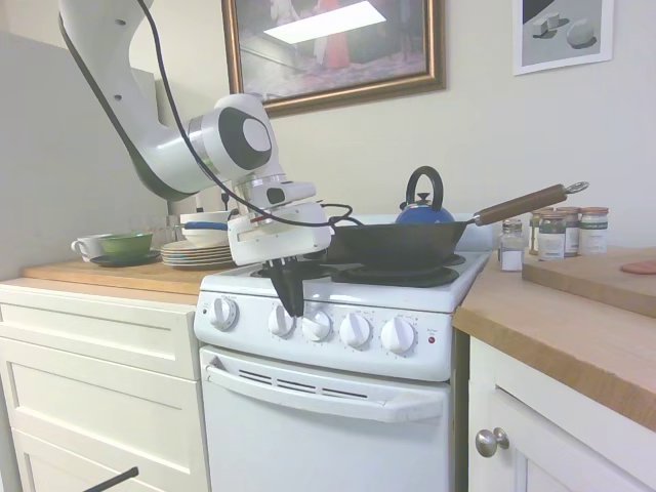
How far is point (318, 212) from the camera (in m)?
0.595
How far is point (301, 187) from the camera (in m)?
0.595
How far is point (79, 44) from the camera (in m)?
0.451
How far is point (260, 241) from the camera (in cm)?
65.0
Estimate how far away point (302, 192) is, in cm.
58.8
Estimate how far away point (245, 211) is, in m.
0.617
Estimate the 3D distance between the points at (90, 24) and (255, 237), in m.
0.343
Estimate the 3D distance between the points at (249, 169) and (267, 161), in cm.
4.2
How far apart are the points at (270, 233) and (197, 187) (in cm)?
13.4
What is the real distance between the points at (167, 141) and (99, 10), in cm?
15.8
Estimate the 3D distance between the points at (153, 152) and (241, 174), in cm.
11.8
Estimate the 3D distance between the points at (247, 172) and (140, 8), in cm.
21.1
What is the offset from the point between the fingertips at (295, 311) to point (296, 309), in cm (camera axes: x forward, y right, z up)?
-1.2, 0.3, 0.5
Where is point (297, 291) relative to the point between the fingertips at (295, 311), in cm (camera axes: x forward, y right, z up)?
-1.2, 0.4, 3.3
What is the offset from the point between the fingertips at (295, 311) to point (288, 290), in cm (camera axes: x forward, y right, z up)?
-1.7, -1.0, 3.5
